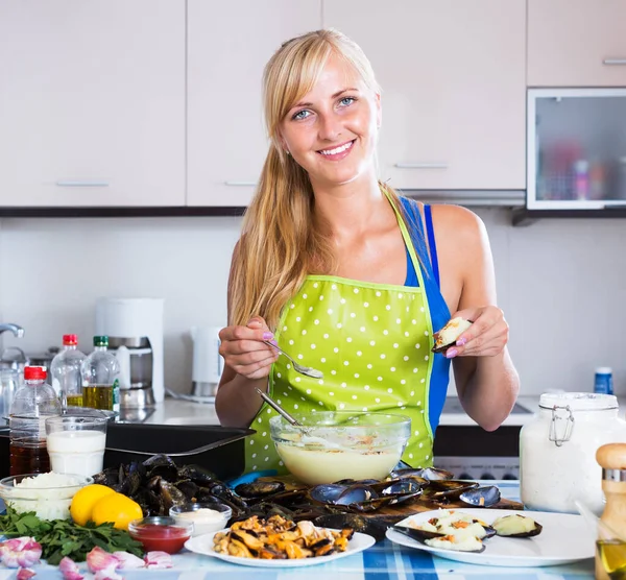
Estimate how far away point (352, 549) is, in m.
0.970
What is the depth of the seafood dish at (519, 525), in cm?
102.5
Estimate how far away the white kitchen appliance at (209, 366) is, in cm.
304.1
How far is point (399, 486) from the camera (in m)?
1.153
